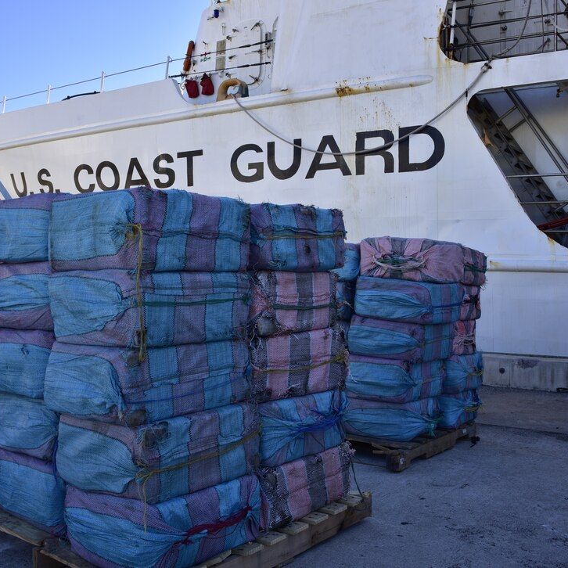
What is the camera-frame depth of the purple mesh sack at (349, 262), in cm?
539.1
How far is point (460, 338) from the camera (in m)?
5.86
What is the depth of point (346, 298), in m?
5.43
